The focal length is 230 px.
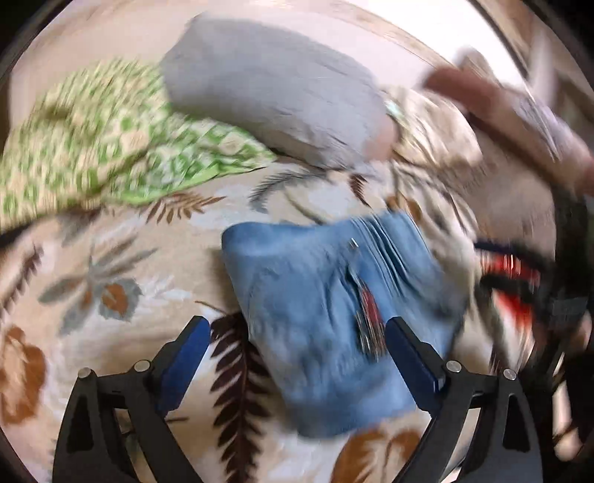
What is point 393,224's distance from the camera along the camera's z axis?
0.835 ft

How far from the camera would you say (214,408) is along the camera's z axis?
147 mm

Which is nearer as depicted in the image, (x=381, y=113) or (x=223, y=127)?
(x=223, y=127)

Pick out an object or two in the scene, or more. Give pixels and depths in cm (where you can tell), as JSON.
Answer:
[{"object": "grey pillow", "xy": [267, 97], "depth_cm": 37.3}, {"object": "green checked cloth", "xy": [111, 149]}, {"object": "folded jeans", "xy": [327, 297], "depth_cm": 17.1}]

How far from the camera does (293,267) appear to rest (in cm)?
18.8

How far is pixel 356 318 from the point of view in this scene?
163mm

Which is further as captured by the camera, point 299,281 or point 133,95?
point 133,95

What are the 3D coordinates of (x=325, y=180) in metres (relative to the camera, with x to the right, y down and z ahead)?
(0.062, -0.159, 0.458)

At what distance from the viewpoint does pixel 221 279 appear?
0.240 m

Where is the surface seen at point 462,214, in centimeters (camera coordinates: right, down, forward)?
(49.4, -12.4, 53.9)

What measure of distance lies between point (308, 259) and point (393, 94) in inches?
32.98

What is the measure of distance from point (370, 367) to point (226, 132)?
453 millimetres

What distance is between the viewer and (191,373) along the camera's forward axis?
84 mm

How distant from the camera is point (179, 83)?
0.327m

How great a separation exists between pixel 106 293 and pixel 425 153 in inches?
35.60

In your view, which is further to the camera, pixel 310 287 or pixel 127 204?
pixel 127 204

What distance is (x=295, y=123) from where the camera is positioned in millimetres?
402

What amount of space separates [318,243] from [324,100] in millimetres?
382
